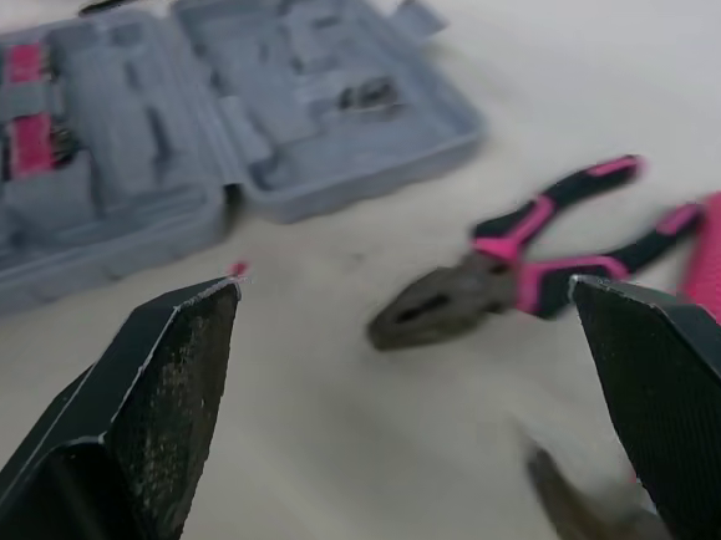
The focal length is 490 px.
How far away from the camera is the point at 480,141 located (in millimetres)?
248

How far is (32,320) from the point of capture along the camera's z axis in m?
0.190

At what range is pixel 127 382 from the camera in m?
0.059

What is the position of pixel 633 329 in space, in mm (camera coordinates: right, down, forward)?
(44, 10, 79)

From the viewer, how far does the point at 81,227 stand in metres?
0.205

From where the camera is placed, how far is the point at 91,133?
0.243 m

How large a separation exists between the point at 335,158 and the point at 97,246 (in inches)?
4.44

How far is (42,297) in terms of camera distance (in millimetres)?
190

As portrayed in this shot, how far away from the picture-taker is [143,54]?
0.909ft

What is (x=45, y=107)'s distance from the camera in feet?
0.836

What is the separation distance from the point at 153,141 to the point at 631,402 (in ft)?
0.762

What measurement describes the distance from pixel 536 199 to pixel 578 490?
0.122 meters

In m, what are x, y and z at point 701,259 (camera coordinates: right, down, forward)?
(0.137, -0.004, 0.195)

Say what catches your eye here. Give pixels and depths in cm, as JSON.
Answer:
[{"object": "pliers", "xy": [507, 271], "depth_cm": 19.2}]

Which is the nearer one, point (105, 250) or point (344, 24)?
point (105, 250)

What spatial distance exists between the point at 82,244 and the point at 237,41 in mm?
167

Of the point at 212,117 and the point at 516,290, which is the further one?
the point at 212,117

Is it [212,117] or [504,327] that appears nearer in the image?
[504,327]
